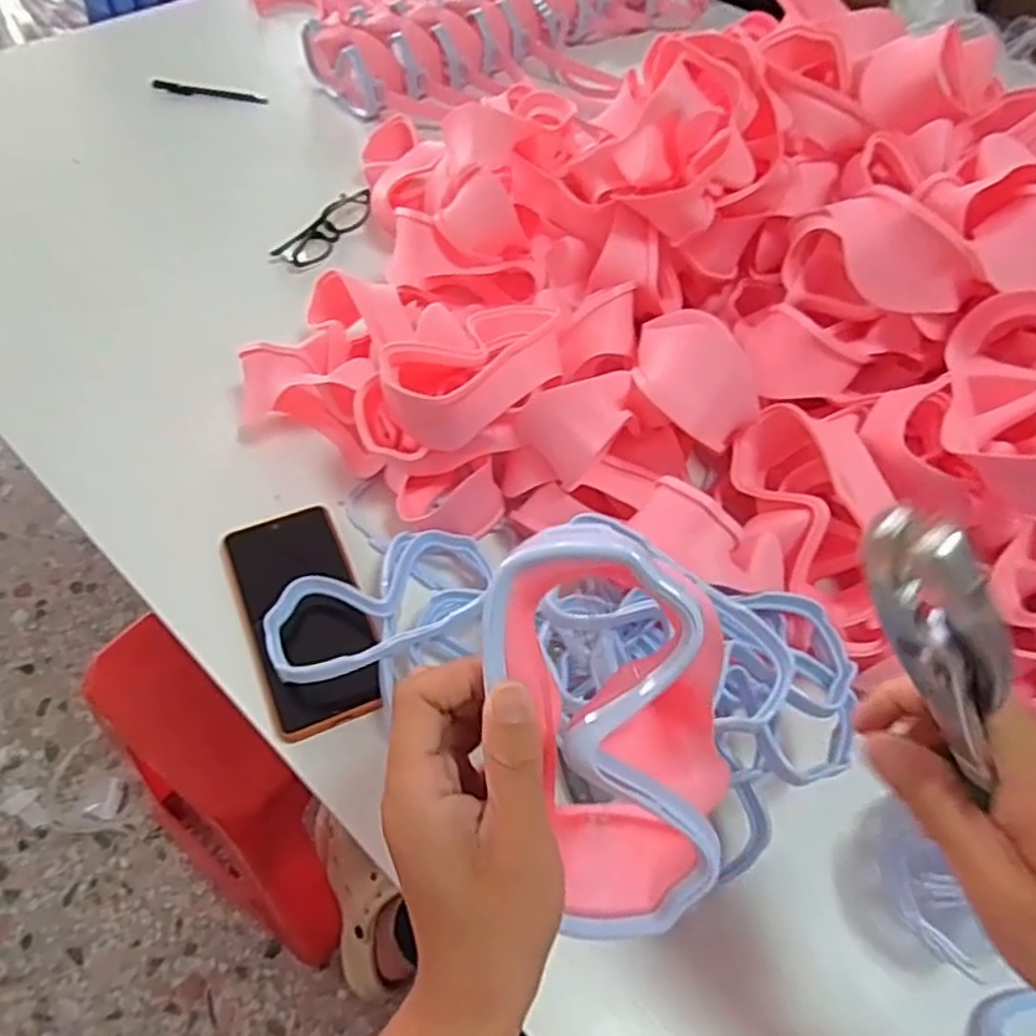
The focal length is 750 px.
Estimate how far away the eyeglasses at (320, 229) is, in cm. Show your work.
Endpoints: (280, 262), (369, 190)
True size: about 11.7 cm
Apparent size = sqrt((369 - 280)^2 + (262 - 190)^2) = 114 px
Distance from the camera = focal length * true size / apparent size = 750 * 11.7 / 114 = 77.0 cm
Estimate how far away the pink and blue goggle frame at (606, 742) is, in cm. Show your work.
Endpoints: (596, 524), (617, 937)
True size: about 15.0 cm
Apparent size = sqrt((617 - 596)^2 + (937 - 524)^2) = 414 px
Distance from the camera = focal length * true size / apparent size = 750 * 15.0 / 414 = 27.2 cm
